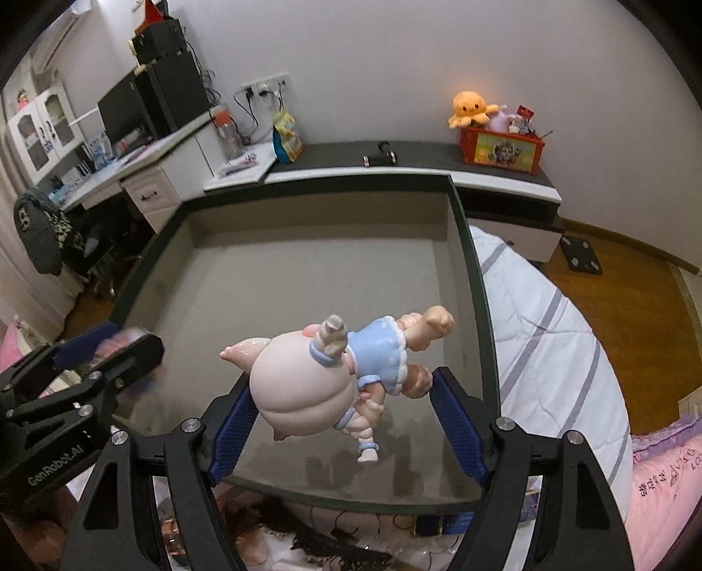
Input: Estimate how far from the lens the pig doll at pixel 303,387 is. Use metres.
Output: 0.084
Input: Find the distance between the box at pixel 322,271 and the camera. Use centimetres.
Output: 23.0
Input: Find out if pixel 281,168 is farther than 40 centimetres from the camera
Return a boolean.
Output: true
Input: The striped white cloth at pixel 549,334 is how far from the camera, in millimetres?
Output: 162
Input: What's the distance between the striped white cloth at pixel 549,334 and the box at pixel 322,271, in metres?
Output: 0.194
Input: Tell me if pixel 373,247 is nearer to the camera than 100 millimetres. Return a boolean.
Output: false
